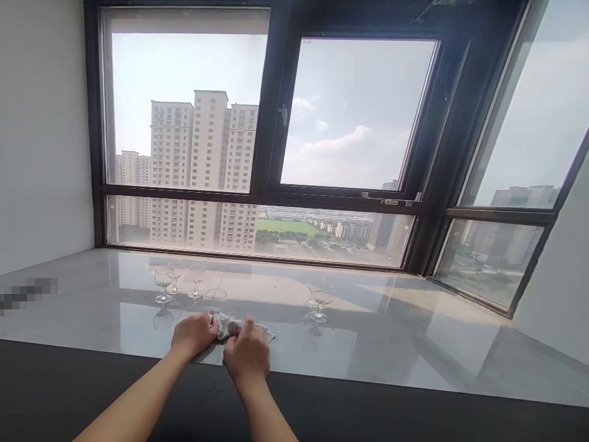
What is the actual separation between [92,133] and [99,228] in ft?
2.192

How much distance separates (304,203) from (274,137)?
0.539 meters

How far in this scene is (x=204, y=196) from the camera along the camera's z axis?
1.139 meters

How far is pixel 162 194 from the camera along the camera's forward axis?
3.747ft

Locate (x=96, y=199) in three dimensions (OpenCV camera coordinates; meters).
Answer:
(-1.085, -0.166, 0.827)

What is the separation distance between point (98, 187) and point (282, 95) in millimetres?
1112

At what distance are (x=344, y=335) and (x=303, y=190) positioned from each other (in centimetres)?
122.5

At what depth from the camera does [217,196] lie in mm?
1135

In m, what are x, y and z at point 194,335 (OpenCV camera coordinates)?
(-0.213, 0.333, 0.374)

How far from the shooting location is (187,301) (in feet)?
1.963

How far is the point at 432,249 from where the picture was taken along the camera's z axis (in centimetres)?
117.6

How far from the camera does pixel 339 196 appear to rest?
1324 millimetres

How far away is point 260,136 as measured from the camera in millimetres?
896

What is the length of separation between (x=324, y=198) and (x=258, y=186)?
0.503 m

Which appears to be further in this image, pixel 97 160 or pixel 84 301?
pixel 97 160

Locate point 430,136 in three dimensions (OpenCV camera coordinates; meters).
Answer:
(0.603, -0.515, 1.071)

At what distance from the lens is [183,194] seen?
1.132m

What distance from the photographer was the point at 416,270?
3.942 feet

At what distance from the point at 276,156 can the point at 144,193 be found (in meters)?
0.982
